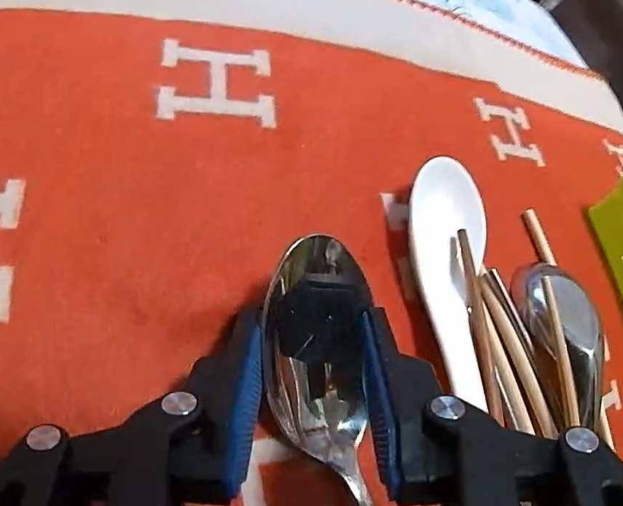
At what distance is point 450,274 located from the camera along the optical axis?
160mm

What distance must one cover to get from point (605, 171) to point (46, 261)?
35.5cm

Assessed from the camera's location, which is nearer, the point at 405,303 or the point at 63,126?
the point at 63,126

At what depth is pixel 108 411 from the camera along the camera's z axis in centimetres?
10.3

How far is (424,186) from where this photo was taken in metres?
0.163

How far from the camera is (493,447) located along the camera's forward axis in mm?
69

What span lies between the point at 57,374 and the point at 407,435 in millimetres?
87

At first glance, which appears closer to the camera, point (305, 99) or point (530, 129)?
point (305, 99)

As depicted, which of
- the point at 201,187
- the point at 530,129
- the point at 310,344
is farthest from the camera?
the point at 530,129

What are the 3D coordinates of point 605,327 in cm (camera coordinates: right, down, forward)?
(16.0, 4.5, 20.5)

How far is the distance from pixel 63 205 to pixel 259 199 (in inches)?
2.54

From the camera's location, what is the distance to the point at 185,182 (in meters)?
0.140

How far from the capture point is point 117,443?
0.235 feet

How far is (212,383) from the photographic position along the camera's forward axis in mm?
89

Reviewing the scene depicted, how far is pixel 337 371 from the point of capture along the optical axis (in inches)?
4.64

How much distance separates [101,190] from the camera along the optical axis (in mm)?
126

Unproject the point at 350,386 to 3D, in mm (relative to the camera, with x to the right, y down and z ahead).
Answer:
(11, 37, 119)

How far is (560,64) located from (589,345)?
30.9cm

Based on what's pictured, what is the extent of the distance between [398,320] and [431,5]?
25.2cm

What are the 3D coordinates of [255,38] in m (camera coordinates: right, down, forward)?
(-0.025, -0.095, 0.182)

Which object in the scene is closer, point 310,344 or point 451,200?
point 310,344

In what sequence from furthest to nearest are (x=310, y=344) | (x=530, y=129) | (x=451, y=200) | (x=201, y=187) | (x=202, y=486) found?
1. (x=530, y=129)
2. (x=451, y=200)
3. (x=201, y=187)
4. (x=310, y=344)
5. (x=202, y=486)

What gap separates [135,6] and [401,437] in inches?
7.42
